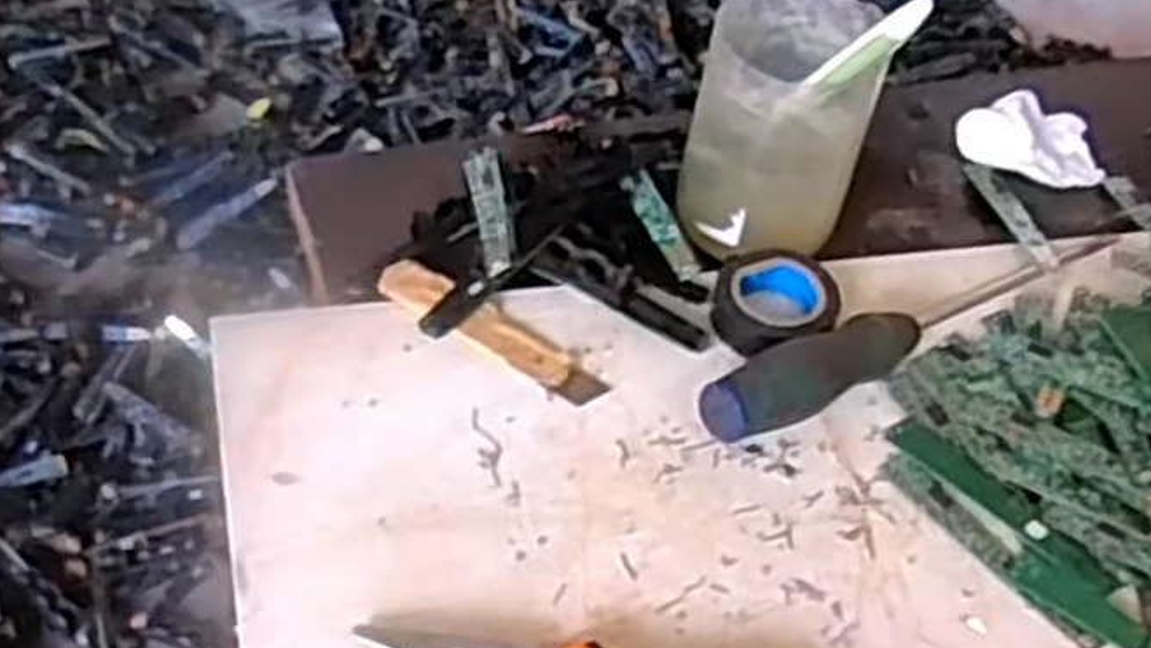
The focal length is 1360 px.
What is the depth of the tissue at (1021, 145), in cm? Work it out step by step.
Edges: (954, 126), (1106, 175)
Real span parallel to the image plane ~ 8.1 cm
Span in the image = sqrt((1106 - 954)**2 + (175 - 126)**2) = 160 px
Depth = focal length * real span / span in the image = 1360 * 8.1 / 160 = 68.8 cm
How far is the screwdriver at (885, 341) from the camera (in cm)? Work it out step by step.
Edges: (710, 434), (1036, 270)
Real span parallel to the image plane ~ 15.4 cm
Span in the image = sqrt((1036 - 710)**2 + (434 - 270)**2) = 365 px
Depth = focal length * real span / span in the image = 1360 * 15.4 / 365 = 57.4 cm
